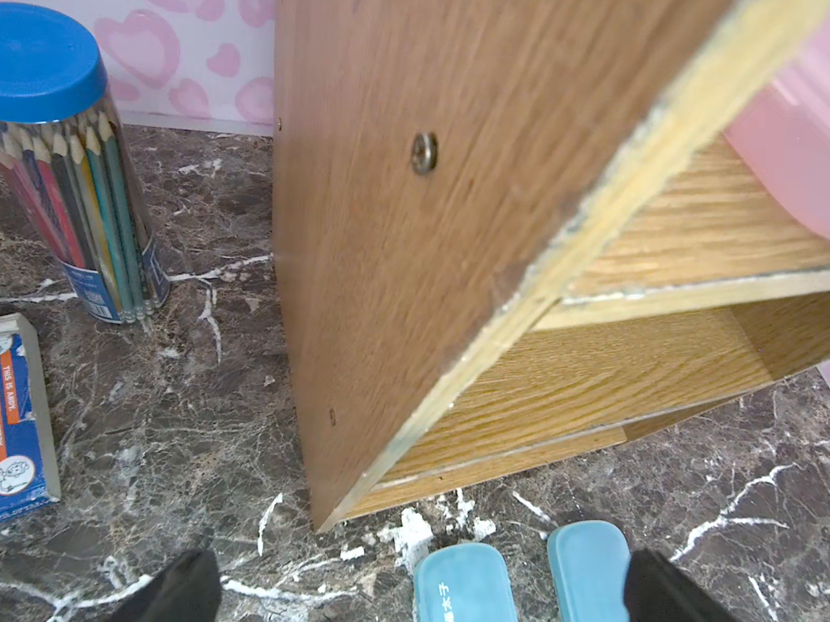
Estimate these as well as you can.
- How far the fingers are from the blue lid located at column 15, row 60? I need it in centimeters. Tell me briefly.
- My estimate: 28.1 cm.
